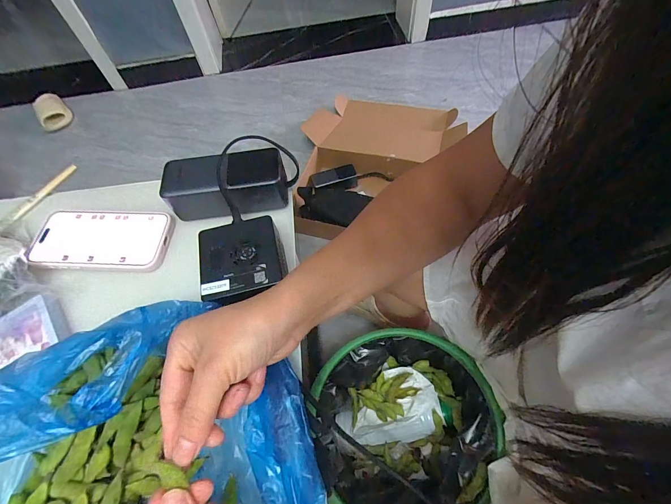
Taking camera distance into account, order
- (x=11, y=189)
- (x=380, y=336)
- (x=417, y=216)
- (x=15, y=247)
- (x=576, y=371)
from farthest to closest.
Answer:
1. (x=11, y=189)
2. (x=380, y=336)
3. (x=15, y=247)
4. (x=417, y=216)
5. (x=576, y=371)

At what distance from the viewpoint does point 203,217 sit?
0.373 m

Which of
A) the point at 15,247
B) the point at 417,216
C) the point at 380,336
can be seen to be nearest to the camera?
the point at 417,216

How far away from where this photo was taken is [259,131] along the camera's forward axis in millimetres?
1066

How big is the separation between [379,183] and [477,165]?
65.3 cm

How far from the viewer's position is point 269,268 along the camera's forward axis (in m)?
0.284

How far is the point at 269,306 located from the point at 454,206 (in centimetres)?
17.7

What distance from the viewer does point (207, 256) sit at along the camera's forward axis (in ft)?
0.972

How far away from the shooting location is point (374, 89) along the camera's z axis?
1.098 m

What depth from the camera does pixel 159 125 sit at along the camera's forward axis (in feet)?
3.590

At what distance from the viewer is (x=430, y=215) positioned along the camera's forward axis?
0.275 metres

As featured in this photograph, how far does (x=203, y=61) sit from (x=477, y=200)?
49.90 inches

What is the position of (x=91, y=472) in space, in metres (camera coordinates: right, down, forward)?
(-0.186, 0.167, 0.240)

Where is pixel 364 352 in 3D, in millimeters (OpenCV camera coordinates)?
(42, 148, 464)

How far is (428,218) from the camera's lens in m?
0.274

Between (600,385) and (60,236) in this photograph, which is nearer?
(600,385)

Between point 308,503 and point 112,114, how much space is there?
4.499 feet

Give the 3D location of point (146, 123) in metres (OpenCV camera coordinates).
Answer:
(-0.664, -0.451, 1.106)

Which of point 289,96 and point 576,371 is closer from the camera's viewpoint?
point 576,371

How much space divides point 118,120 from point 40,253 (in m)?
0.999

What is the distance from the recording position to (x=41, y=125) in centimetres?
108.8

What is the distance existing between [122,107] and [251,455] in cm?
133.7
